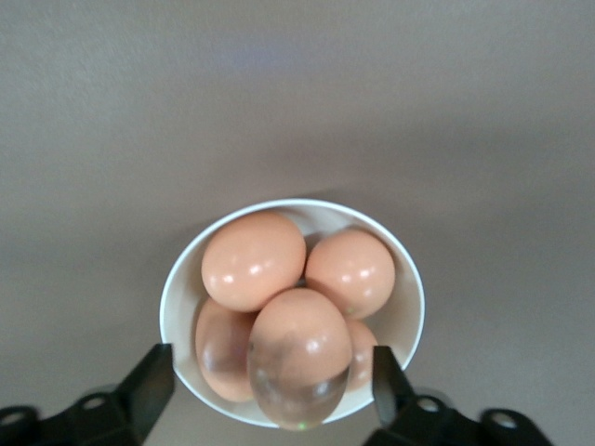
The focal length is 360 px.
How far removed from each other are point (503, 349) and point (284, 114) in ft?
0.653

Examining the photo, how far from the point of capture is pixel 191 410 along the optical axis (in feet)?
0.741

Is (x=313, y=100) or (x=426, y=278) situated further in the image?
(x=426, y=278)

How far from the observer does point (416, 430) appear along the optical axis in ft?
0.312

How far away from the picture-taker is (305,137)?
0.179 m

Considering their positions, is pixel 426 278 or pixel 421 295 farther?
pixel 426 278

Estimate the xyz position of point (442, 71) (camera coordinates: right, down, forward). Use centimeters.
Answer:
(7.0, -7.5, 17.4)

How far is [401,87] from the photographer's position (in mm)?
175

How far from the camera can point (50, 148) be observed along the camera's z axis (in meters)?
0.172

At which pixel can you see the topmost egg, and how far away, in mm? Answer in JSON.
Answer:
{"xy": [299, 348], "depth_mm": 138}

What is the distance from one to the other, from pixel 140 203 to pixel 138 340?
0.083 meters

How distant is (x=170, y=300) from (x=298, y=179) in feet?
0.278

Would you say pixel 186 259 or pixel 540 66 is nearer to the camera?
pixel 186 259

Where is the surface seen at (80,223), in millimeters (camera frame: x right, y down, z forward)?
(-113, -1, 185)

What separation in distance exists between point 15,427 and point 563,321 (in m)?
0.275

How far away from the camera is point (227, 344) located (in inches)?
6.36

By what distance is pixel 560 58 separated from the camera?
0.177 m

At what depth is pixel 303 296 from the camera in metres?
0.148
